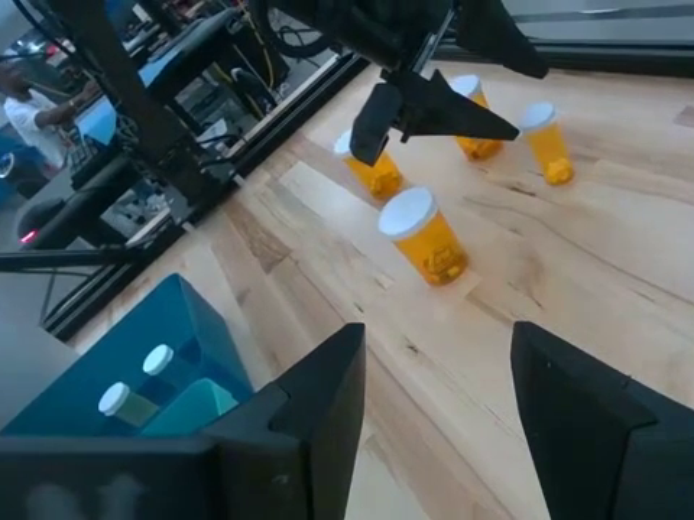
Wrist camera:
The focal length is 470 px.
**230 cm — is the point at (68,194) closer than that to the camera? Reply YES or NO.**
YES

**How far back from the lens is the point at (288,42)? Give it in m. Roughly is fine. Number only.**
0.38

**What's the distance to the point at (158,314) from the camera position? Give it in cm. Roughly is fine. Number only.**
52

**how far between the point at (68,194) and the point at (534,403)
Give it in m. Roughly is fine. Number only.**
1.37

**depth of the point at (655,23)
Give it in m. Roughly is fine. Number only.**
0.39

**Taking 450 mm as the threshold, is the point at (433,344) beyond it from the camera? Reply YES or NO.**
NO

